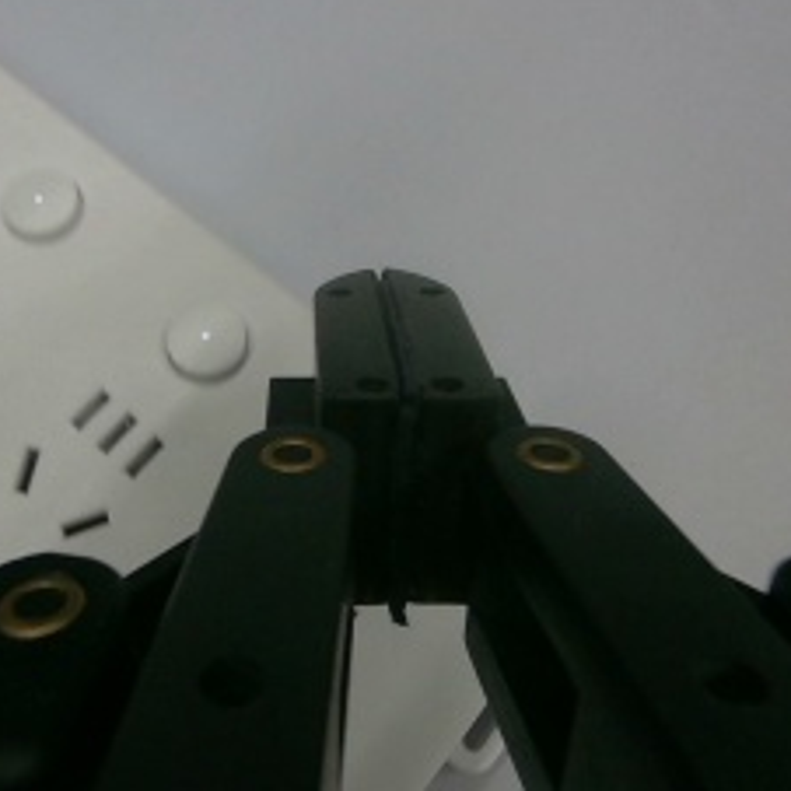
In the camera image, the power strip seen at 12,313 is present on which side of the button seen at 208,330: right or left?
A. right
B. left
B. left
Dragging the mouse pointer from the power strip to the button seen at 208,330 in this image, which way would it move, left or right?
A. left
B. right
B. right
